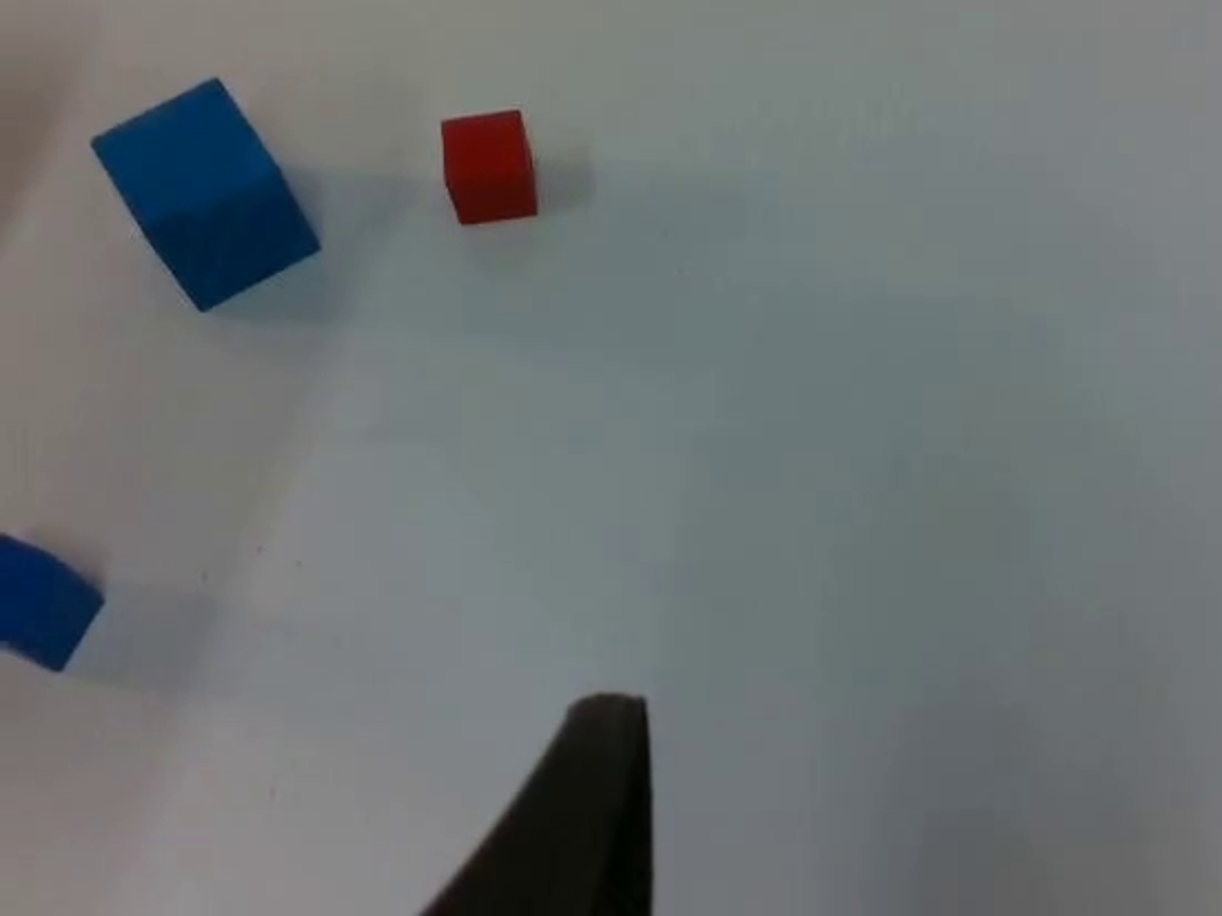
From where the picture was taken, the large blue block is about 17.9 inches away.
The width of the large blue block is 1.9 inches.
